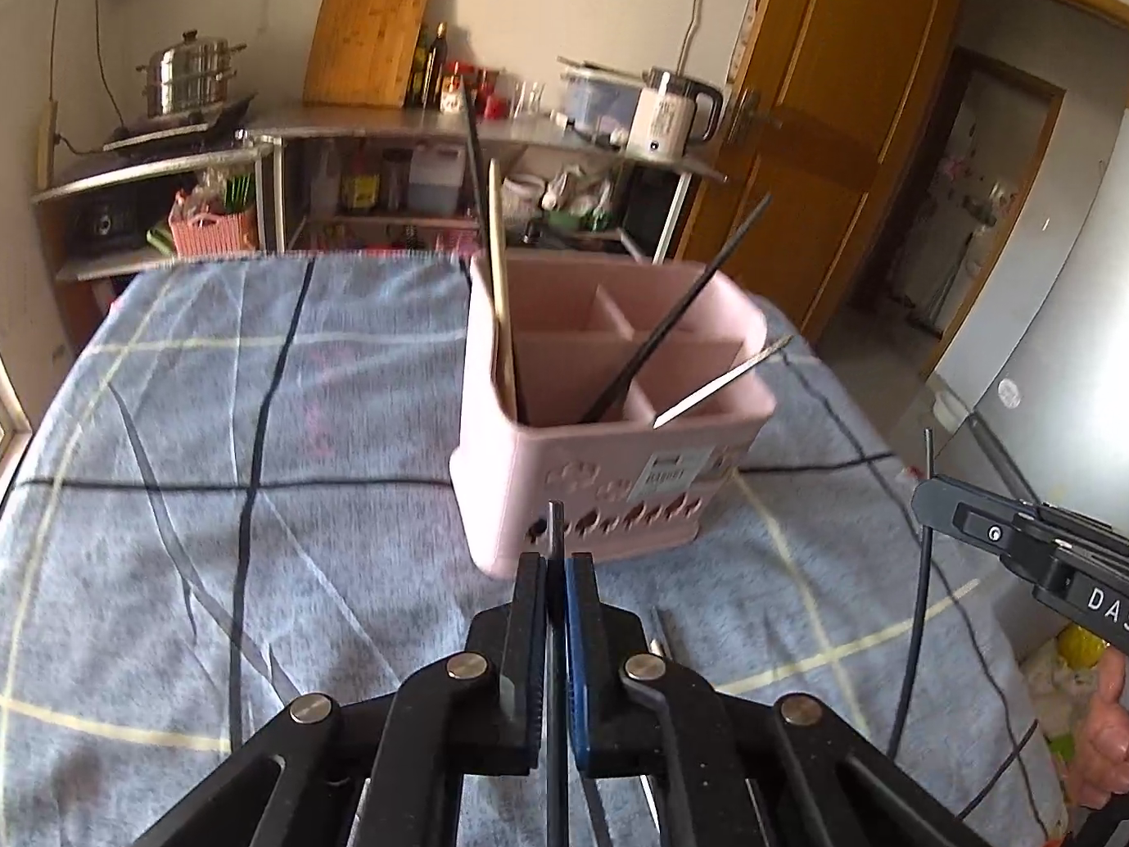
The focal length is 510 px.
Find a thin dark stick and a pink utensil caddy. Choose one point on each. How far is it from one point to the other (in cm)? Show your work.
Thin dark stick: pixel (667, 323), depth ≈ 23.7 cm
Pink utensil caddy: pixel (635, 486), depth ≈ 25.0 cm
Offset across the image ≈ 8.1 cm
Depth offset = 25.0 − 23.7 = 1.3 cm
Straight-line distance = √(offset across the image² + depth offset²) = √(8.1² + 1.3²) = 8.2 cm
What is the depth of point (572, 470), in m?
0.221
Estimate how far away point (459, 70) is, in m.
1.145
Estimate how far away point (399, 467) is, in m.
0.304
